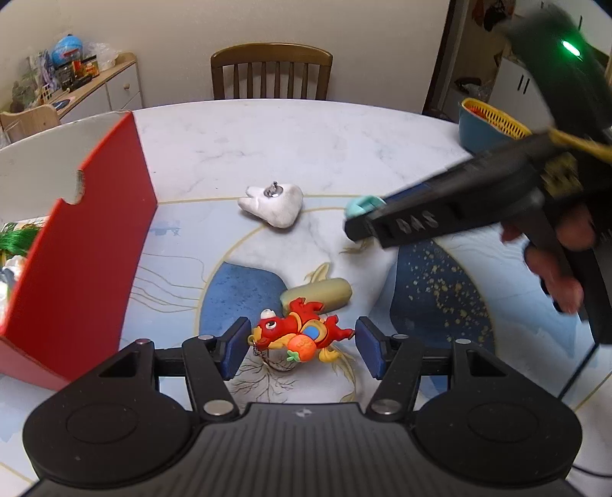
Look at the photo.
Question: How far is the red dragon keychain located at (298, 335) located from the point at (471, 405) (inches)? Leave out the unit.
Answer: 3.9

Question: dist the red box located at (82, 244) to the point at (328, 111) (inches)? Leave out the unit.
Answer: 17.4

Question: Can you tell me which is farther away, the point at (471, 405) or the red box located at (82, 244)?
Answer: red box located at (82, 244)

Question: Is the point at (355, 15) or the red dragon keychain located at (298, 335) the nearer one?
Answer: red dragon keychain located at (298, 335)

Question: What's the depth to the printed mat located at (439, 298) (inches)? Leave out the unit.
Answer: 8.9

